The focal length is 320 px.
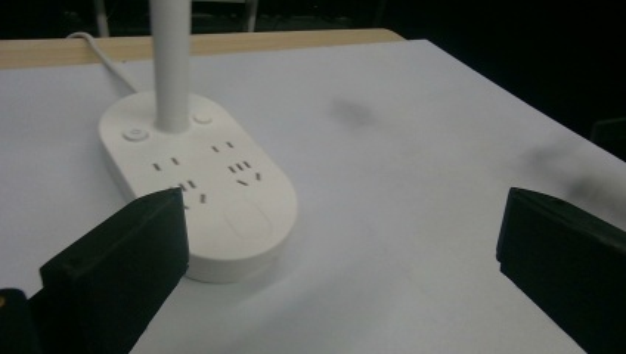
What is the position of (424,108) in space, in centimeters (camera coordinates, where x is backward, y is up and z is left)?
(-45.5, 9.8, -15.8)

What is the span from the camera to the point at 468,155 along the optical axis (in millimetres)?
399

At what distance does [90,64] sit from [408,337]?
14.96 inches

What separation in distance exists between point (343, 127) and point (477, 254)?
18.8 centimetres

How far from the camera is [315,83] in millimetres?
419

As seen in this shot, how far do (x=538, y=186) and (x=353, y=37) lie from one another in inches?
16.35

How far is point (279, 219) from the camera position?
0.215 meters

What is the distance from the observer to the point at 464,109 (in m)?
0.487

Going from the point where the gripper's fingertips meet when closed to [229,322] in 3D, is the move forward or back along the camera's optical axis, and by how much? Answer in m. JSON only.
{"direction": "forward", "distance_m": 0.079}

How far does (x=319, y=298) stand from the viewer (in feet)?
0.713

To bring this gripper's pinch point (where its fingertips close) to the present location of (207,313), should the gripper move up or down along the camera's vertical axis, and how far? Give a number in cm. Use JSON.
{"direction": "down", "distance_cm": 7.5}

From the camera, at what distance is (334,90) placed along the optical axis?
42.1 cm

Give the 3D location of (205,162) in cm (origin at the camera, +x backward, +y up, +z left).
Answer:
(-23.2, 1.0, 7.8)

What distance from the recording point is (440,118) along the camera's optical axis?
44.7 centimetres

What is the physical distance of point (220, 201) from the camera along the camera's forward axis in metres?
0.212

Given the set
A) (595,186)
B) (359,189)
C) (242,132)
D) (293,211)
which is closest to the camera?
(293,211)

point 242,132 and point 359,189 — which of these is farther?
point 359,189

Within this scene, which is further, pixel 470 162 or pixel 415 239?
pixel 470 162

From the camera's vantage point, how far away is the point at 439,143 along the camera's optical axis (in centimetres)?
39.9

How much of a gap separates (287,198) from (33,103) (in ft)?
0.764

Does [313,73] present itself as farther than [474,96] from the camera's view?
No

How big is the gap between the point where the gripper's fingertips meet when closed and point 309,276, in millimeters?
130

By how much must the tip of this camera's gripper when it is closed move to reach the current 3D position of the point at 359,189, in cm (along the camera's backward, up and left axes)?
(-19.0, -0.4, -3.4)

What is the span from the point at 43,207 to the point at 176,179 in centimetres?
8.9

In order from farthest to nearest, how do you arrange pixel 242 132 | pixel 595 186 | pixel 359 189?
pixel 595 186 > pixel 359 189 > pixel 242 132

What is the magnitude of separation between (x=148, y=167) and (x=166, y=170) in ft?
0.037

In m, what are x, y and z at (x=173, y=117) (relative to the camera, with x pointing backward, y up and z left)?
(-0.232, 0.044, 0.102)
